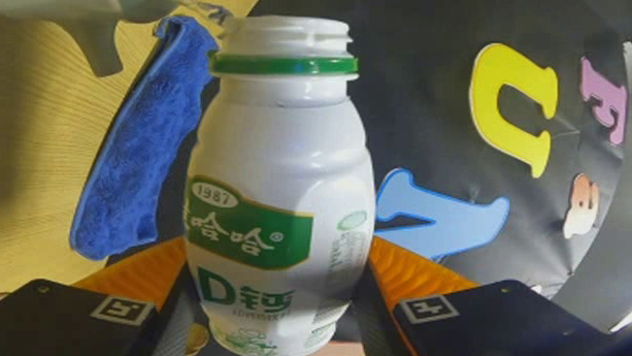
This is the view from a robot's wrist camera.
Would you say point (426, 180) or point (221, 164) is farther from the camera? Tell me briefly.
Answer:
point (426, 180)
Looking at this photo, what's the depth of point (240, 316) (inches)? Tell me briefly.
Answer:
Roughly 4.0 inches.
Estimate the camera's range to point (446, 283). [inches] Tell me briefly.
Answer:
About 4.0 inches from the camera.
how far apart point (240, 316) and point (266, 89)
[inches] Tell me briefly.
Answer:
Close to 3.5 inches.
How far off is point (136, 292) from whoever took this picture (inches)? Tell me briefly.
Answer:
Somewhere near 3.3 inches.
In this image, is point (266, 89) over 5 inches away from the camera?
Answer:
No.
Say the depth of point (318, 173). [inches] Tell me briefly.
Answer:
Looks like 3.1 inches.
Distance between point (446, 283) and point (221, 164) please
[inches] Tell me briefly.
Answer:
Looks like 3.6 inches.
